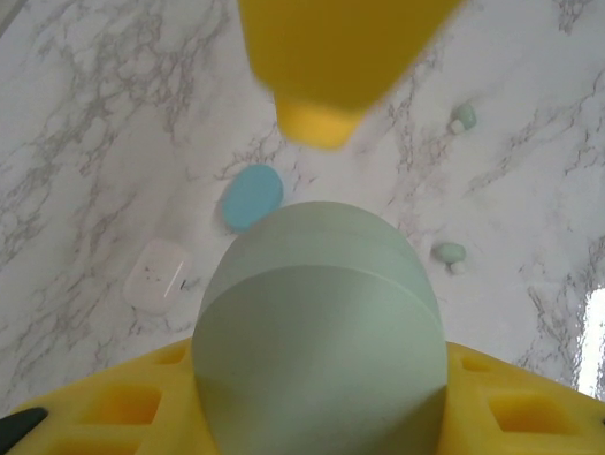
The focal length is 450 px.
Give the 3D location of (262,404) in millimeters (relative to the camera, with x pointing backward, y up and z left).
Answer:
(-68, -27, 6)

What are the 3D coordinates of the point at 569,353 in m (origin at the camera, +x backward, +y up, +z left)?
(-0.303, -0.088, -0.187)

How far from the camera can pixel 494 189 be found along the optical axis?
1.181 ft

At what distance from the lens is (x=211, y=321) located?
66mm

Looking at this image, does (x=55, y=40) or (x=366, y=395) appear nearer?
(x=366, y=395)

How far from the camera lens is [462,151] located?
378 mm

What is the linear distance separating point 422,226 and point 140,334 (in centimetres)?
24.1

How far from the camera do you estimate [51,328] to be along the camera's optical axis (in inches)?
14.75

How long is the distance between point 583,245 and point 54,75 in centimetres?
53.8

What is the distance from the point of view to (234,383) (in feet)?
0.223

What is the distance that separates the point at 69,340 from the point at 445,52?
41.9cm

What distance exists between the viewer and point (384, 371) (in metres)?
0.065

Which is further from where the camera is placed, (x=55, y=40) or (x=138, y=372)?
(x=55, y=40)

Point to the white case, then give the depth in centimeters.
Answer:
(158, 274), 35.5 centimeters

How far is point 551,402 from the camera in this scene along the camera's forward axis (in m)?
0.062

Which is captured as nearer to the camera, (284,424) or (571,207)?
(284,424)

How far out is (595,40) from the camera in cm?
40.2

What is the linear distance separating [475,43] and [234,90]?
0.238 metres
